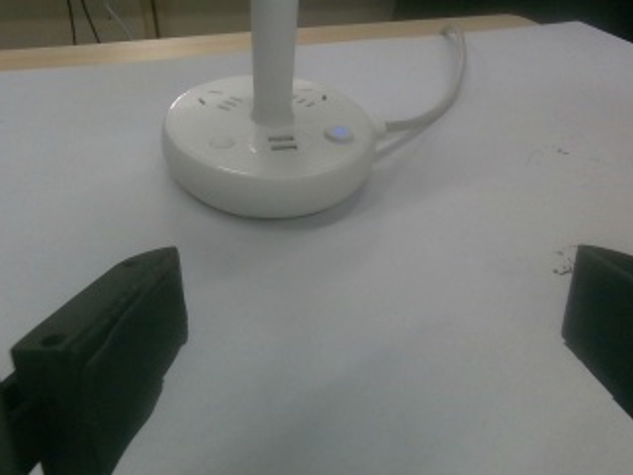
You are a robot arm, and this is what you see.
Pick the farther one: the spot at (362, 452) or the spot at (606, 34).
the spot at (606, 34)

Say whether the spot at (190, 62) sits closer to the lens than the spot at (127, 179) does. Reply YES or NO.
NO

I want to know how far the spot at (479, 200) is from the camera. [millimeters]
249 millimeters

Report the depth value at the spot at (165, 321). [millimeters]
78 millimeters

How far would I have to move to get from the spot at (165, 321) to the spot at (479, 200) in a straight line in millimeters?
214 millimeters

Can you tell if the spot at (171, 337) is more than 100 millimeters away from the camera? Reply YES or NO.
NO

